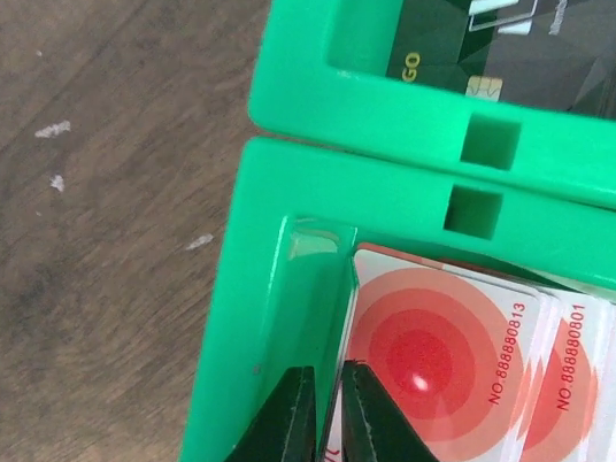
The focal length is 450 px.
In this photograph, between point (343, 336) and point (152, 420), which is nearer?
point (343, 336)

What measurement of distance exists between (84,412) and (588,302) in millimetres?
168

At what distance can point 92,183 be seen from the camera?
0.164m

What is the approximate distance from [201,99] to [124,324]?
8.4 cm

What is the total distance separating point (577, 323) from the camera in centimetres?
9.7

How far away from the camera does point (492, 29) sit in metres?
0.111

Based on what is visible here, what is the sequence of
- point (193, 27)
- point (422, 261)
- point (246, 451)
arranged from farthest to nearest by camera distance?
point (193, 27) > point (422, 261) > point (246, 451)

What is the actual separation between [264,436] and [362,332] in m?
0.041

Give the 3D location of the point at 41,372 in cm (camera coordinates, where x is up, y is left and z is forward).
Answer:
(-5.3, 10.0, 17.1)

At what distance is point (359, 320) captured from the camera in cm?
10.1

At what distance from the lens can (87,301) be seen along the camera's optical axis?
16.6 centimetres

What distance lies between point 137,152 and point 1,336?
9.0 centimetres

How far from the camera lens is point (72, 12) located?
164 millimetres

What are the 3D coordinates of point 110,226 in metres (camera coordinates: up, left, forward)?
(0.001, 0.070, 0.163)

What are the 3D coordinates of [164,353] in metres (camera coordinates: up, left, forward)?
(-0.043, 0.050, 0.159)

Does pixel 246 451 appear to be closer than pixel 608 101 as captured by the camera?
Yes

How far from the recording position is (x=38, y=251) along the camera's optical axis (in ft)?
0.558

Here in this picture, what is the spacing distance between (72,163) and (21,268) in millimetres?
45

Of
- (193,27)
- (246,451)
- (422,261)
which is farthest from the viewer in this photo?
(193,27)

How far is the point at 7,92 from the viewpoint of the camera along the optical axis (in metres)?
0.172

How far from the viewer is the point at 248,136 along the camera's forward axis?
0.493 ft

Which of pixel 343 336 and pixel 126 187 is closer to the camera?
pixel 343 336

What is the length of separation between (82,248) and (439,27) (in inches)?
5.52
